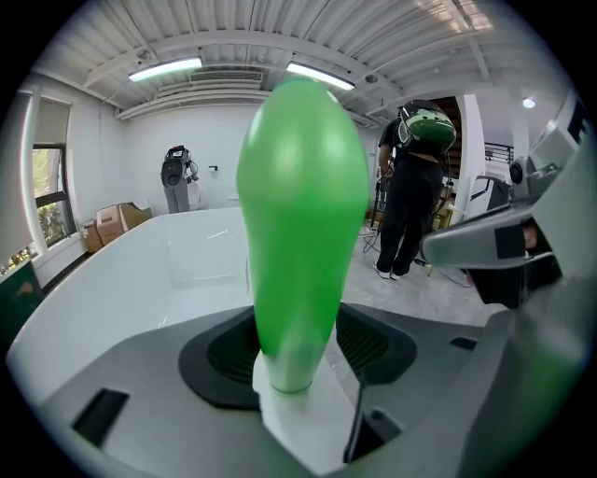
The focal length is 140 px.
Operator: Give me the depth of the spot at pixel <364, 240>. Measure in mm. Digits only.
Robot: 1892
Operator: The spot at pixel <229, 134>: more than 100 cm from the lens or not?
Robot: Yep
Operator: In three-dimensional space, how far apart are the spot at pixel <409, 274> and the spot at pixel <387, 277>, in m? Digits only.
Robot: 0.288
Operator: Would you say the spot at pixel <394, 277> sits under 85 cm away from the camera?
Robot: Nope
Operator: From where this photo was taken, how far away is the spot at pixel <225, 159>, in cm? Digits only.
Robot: 252.5
